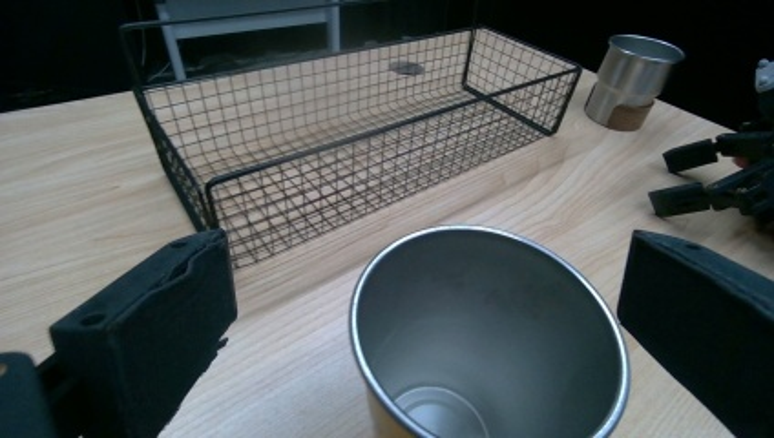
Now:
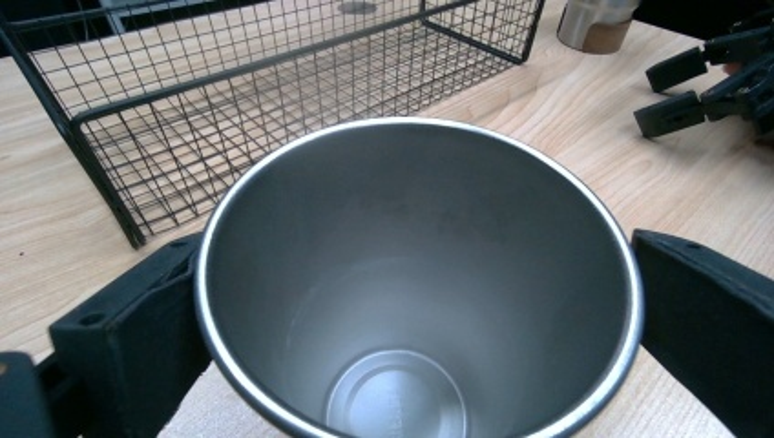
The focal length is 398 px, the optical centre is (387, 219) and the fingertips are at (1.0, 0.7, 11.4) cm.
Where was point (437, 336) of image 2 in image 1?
[472, 381]
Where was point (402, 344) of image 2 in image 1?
[443, 383]
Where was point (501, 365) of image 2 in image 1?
[524, 411]
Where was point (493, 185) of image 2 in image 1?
[530, 278]
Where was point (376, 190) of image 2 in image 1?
[447, 273]
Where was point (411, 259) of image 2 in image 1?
[462, 322]
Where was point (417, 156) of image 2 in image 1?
[477, 251]
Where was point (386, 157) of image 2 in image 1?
[457, 252]
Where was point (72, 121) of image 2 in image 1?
[206, 185]
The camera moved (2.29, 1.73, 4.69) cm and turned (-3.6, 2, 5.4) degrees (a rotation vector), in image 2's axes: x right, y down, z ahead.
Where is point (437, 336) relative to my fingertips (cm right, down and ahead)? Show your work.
In image 1: (472, 381)
Lens distortion: small
Corrected for the turn = (472, 381) rotated by (3.6, -2, -5.4) degrees = (469, 344)
Parallax in x = 469 − 437 = 32 px
Pixels from centre = 469 − 387 = 82 px
Depth = (focal length × move right − pixels from centre × move ahead) / parallax = (398 × 2.29 − 82 × 4.69) / 32 = (911.42 − 384.58) / 32 = 526.84 / 32 = 16.5 cm
Right of the camera = (x − centre x) × depth / focal length = (437 − 387) × 16.5 / 398 = 2.1 cm
Down from the camera = (y − centre y) × depth / focal length = (336 − 219) × 16.5 / 398 = 4.9 cm
From the fingertips = (right, down, depth) − fingertips = (2.1, 4.9, 16.5) − (1.0, 0.7, 11.4) = (1.1, 4.2, 5.1) cm
Between the fingers? no
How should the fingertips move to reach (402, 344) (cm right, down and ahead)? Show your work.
In image 1: (443, 383)
Lens distortion: small
Corrected for the turn = (443, 383) rotated by (3.6, -2, -5.4) degrees = (441, 349)
Parallax in x = 441 − 402 = 39 px
Pixels from centre = 441 − 387 = 54 px
Depth = (focal length × move right − pixels from centre × move ahead) / parallax = (398 × 2.29 − 54 × 4.69) / 39 = (911.42 − 253.26) / 39 = 658.16 / 39 = 16.9 cm
Right of the camera = (x − centre x) × depth / focal length = (402 − 387) × 16.9 / 398 = 0.6 cm
Down from the camera = (y − centre y) × depth / focal length = (344 − 219) × 16.9 / 398 = 5.3 cm
From the fingertips = (right, down, depth) − fingertips = (0.6, 5.3, 16.9) − (1.0, 0.7, 11.4) = (-0.4, 4.6, 5.5) cm
Between the fingers? no
